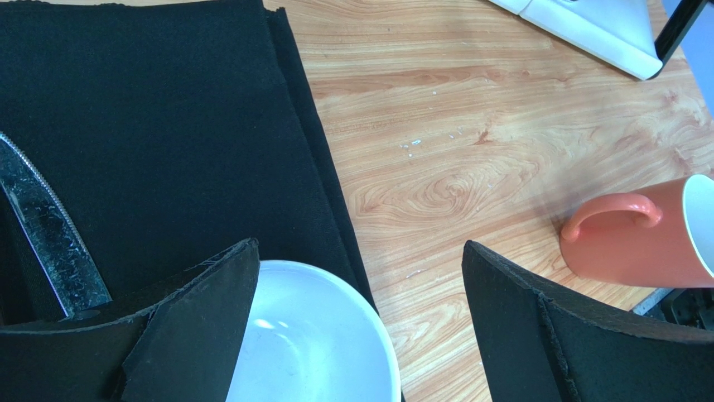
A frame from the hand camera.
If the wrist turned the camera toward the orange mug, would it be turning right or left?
Right.
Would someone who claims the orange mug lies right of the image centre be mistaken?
No.
